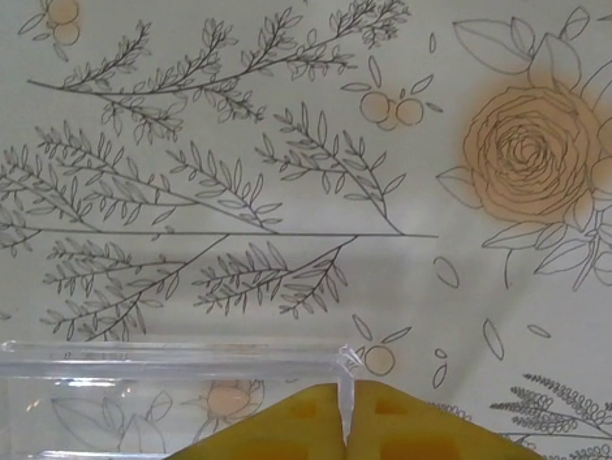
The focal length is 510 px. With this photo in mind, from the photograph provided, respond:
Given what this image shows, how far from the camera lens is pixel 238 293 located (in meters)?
0.161

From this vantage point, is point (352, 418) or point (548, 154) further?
point (548, 154)

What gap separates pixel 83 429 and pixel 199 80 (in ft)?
0.388

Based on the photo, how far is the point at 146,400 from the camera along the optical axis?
0.167 m

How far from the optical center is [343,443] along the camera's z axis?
0.070 metres

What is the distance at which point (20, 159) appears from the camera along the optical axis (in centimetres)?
16.9

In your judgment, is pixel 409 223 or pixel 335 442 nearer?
pixel 335 442

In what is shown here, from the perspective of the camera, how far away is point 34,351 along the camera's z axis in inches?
6.74

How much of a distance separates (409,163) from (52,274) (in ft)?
0.392

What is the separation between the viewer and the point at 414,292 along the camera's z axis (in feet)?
0.504

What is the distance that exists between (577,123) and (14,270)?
183 mm

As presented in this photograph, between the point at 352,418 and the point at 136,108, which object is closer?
the point at 352,418

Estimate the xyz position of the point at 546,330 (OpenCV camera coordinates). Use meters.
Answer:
(0.072, 0.030, 0.149)

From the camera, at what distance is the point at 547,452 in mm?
150

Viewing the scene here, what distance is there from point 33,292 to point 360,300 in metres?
0.106

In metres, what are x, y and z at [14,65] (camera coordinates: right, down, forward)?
(-0.094, -0.053, 0.168)

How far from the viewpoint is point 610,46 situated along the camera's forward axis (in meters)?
0.143
